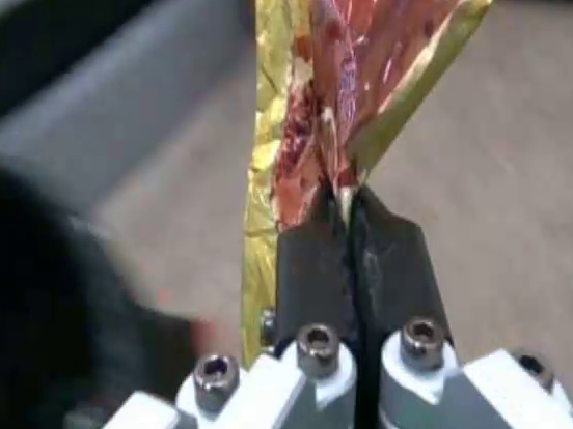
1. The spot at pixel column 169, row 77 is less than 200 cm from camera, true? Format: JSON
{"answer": true}
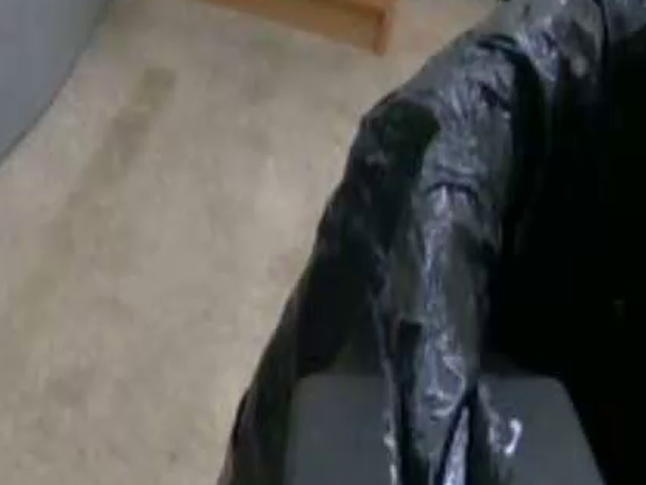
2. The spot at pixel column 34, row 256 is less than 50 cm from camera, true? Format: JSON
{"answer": false}
